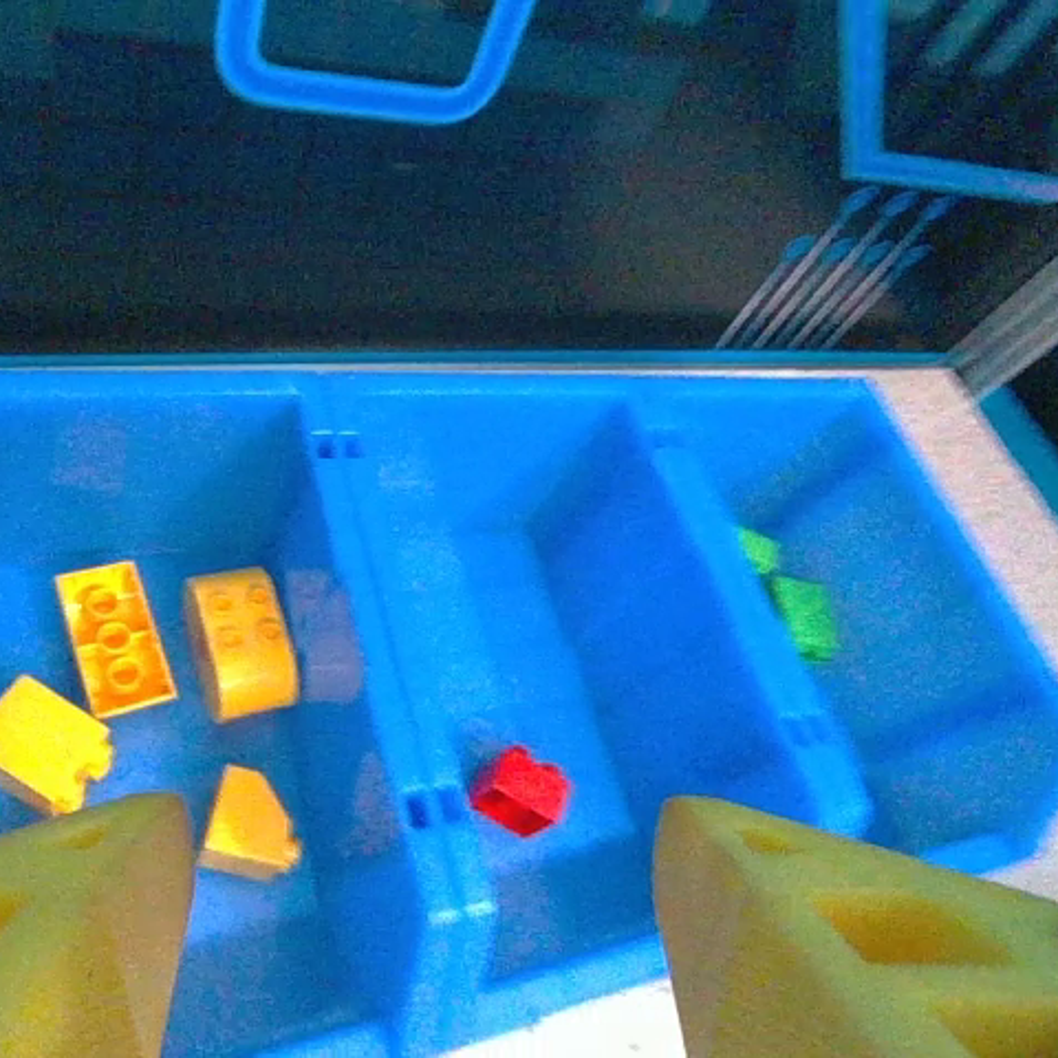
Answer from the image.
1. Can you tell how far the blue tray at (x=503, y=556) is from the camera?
45.0 cm
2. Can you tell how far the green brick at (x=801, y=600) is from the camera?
45.8 cm
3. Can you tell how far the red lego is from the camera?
35.4 cm
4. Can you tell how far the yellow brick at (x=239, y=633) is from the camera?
34.1 cm
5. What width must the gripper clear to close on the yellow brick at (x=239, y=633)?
3.9 cm
